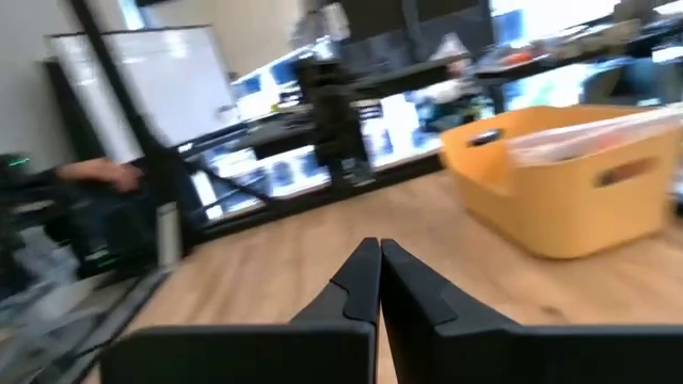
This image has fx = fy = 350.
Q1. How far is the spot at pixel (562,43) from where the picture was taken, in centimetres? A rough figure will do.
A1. 205

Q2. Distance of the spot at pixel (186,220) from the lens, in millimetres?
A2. 754

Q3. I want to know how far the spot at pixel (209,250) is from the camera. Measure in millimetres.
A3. 699

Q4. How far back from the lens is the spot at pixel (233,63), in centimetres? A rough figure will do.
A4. 302

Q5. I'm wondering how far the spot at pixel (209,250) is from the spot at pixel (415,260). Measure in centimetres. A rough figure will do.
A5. 69

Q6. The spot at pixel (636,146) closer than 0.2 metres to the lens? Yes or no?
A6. no

